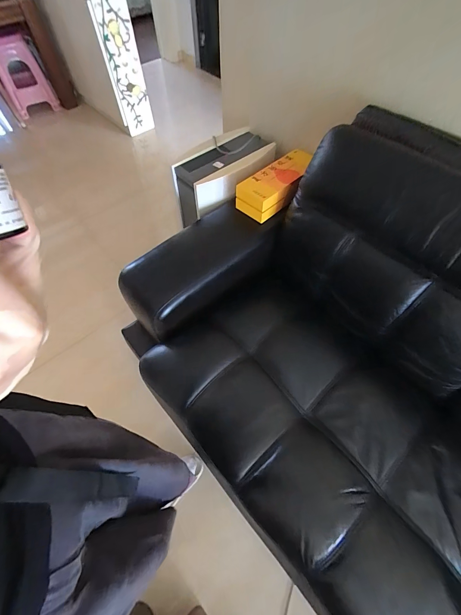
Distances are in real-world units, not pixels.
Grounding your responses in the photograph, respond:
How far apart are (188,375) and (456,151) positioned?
966mm

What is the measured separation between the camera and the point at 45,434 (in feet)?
1.21

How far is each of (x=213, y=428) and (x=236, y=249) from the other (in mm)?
623

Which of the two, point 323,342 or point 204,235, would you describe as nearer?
point 323,342

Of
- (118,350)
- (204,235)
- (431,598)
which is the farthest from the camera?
(118,350)

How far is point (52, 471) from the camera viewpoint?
31.6cm

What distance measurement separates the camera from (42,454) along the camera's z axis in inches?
13.29

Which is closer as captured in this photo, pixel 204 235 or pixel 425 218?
pixel 425 218

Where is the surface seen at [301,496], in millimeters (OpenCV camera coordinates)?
(191, 510, 769)

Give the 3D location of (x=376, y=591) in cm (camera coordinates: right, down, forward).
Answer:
(34.8, 67.5, 67.9)

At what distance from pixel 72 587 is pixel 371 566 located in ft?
2.40

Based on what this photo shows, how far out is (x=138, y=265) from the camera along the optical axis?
1029 millimetres

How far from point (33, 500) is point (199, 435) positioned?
25.54 inches

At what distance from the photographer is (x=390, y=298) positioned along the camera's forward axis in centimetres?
85.0

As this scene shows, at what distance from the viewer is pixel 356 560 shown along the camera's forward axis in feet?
2.32

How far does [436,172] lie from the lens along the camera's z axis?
0.74 metres

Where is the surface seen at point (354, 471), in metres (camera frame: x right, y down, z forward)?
(0.342, 0.451, 0.784)

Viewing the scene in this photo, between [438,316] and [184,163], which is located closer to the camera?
[438,316]

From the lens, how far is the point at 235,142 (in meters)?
1.20

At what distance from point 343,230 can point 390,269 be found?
187mm

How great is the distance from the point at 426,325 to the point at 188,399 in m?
0.75

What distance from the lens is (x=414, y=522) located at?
0.72 meters

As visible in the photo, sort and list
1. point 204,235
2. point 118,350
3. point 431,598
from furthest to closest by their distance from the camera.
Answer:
1. point 118,350
2. point 204,235
3. point 431,598
